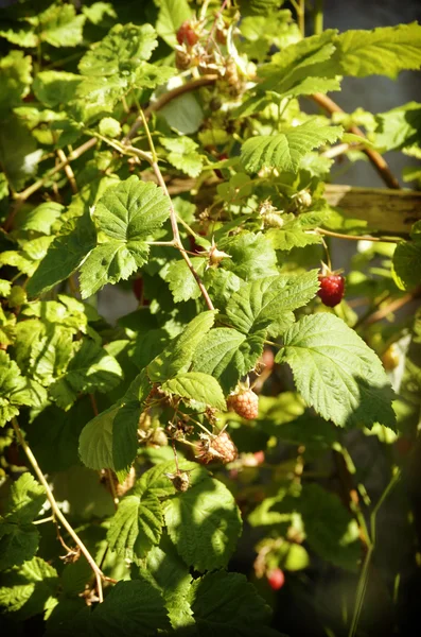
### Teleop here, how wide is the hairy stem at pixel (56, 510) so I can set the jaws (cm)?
approximately 0.3 cm

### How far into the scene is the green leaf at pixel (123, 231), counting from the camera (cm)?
approximately 45.0 cm

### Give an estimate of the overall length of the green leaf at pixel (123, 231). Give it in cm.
approximately 6.5 cm

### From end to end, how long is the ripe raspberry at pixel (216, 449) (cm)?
approximately 1.9 cm

